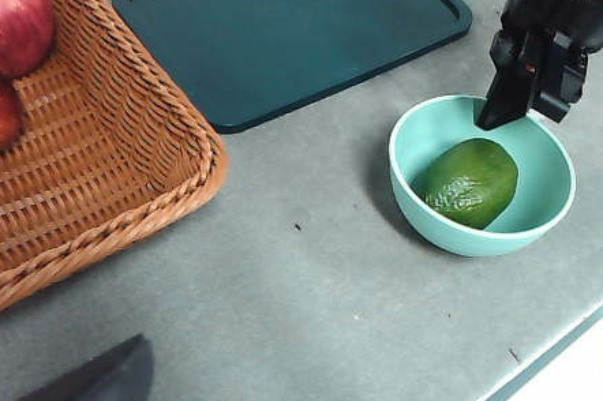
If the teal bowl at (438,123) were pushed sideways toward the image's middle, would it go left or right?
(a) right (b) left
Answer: (b) left
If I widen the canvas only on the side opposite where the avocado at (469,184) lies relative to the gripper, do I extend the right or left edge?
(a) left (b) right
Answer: (a) left
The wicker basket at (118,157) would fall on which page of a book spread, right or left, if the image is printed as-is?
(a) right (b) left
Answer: (b) left
